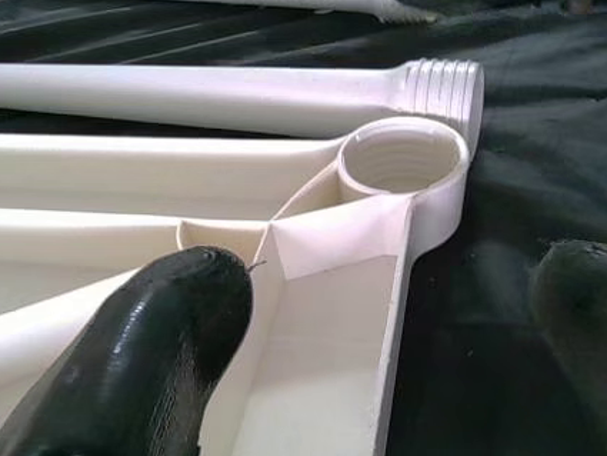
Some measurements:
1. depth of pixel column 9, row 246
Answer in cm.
29.8 centimetres
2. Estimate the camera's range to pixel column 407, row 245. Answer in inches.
9.7 inches
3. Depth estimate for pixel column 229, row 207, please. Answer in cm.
30.8 centimetres
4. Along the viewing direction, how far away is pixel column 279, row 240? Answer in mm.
257 millimetres
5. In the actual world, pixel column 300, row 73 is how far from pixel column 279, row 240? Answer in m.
0.135 metres
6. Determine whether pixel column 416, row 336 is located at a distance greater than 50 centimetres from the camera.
no
